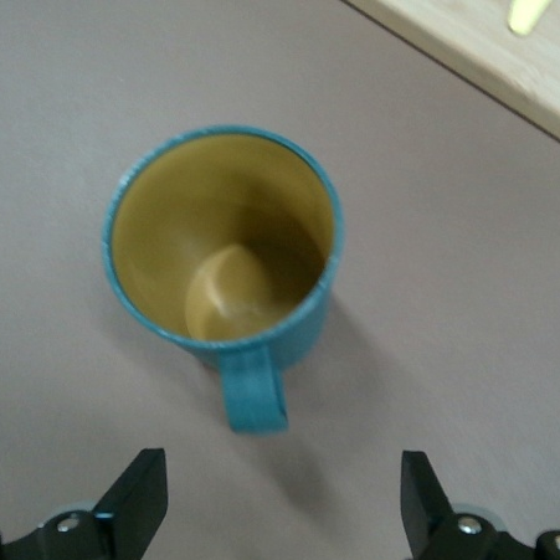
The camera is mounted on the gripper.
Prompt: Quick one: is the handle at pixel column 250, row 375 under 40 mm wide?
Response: yes

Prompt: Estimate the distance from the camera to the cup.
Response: about 243 mm

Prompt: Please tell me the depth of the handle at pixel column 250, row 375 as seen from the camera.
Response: about 159 mm

